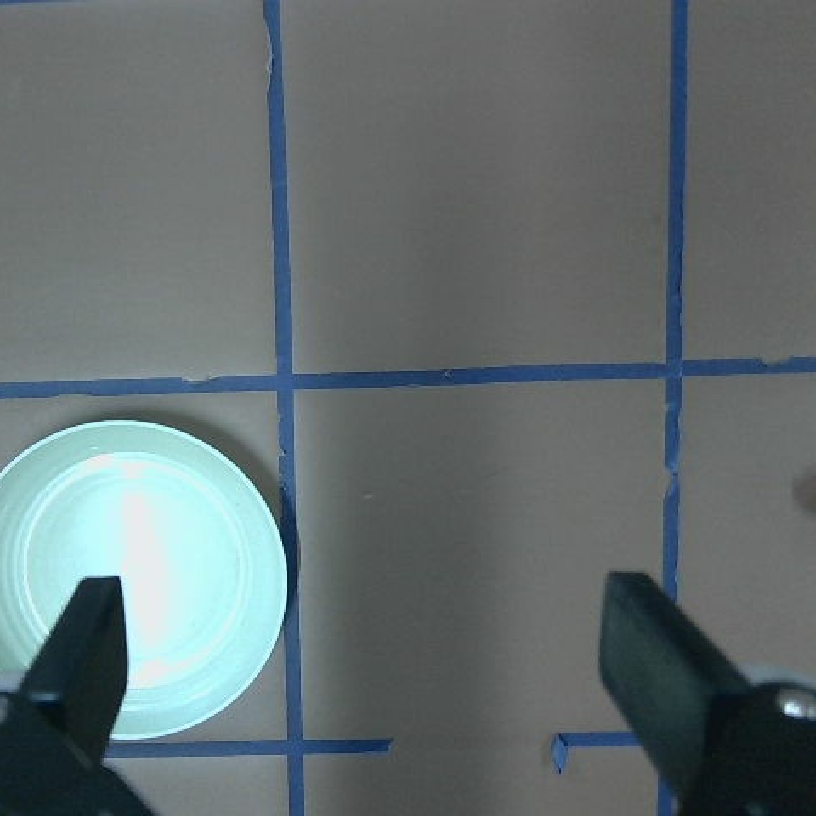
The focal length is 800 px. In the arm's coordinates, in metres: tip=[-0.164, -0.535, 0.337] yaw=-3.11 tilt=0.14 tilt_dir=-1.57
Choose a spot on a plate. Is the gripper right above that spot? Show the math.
Plate: pixel (130, 500)
Where the gripper would land: (334, 433)
Error right in the image ≈ -0.126 m
Error up in the image ≈ -0.040 m
Image right, in the arm's axes = (cos(yaw), sin(yaw)) = (cos(-3.11), sin(-3.11)) = (-1.000, -0.032)
Image up, in the arm's axes = (-sin(yaw), cos(yaw)) = (0.032, -1.000)
Move = error right · image right + error up · image up = -0.126 · (-1.000, -0.032) + (-0.040) · (0.032, -1.000) = (0.125, 0.044) m
Goal = tip + move = (-0.164, -0.535) + (0.125, 0.044) = (-0.039, -0.491) m
Length of the move = √(0.125² + 0.044²) = 0.133 m
Lined up (within 0.02 m)? 0.133 ≥ 0.02, so no
